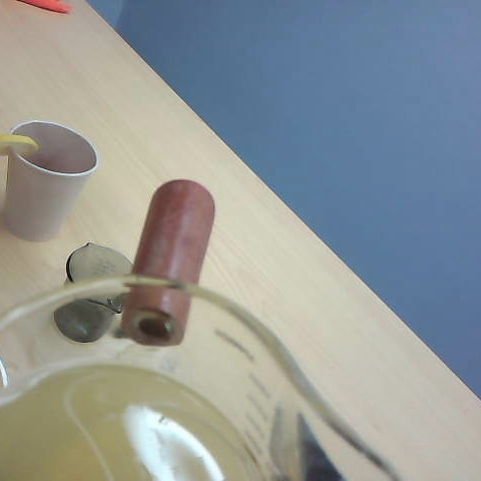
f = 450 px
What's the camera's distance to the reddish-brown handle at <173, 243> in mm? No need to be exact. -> The camera is separated from the reddish-brown handle at <173, 243> by 105 millimetres.
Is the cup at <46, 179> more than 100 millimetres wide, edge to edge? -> No
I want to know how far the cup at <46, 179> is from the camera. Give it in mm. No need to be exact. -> The z-distance from the camera to the cup at <46, 179> is 374 millimetres.
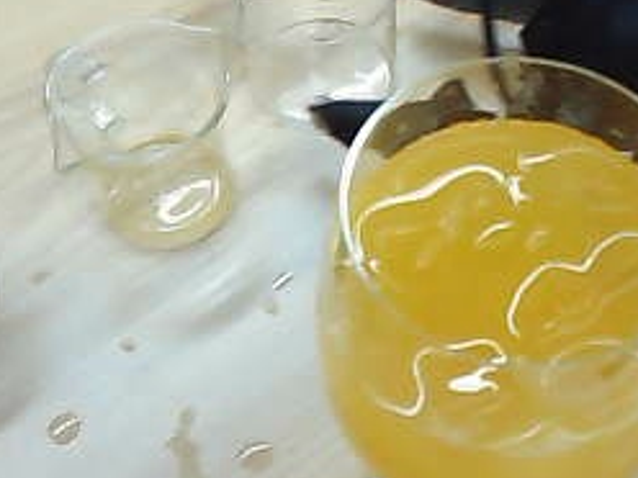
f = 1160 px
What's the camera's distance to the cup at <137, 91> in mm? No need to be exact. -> The camera is separated from the cup at <137, 91> by 463 millimetres.
